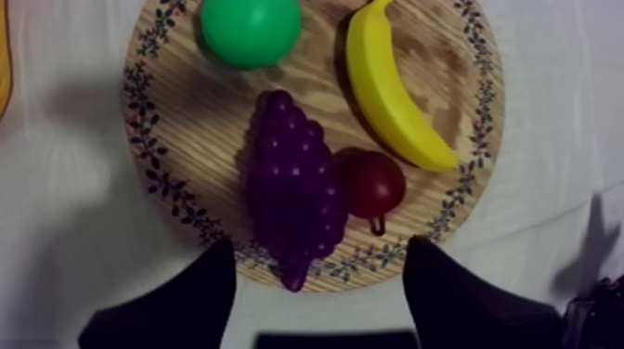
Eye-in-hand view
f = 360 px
What distance separates the surface at [564, 170] from the camera (m)? Answer: 0.345 m
Say which is more distant from the camera: the surface at [309, 50] or the surface at [613, 272]. Answer: the surface at [613, 272]
I'd like to know the distance between the surface at [613, 272] and the surface at [309, 50]. Use m. Answer: 0.562 m
How far does the surface at [45, 314] lie from the point of view of this shot (m)? Answer: 0.244 m
For the log: distance between the surface at [24, 117] and the surface at [564, 170] (m)? Answer: 0.548 m
Tell me the distance between the surface at [318, 37] and the surface at [370, 230]. Use m. Answer: 0.160 m
